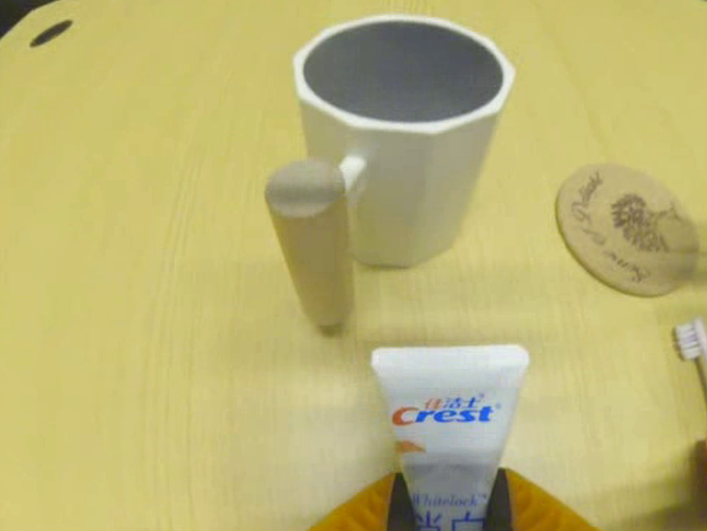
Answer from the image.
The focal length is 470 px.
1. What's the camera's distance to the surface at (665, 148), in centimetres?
Depth: 27.3cm.
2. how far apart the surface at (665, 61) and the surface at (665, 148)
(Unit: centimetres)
Estimated: 16.9cm.
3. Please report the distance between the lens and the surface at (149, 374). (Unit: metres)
I'd say 0.212m.
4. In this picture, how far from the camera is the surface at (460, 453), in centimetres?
11.4cm, roughly.
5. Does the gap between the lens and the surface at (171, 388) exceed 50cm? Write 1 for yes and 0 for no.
0
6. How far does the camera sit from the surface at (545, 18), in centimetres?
Roughly 37.1cm from the viewpoint.
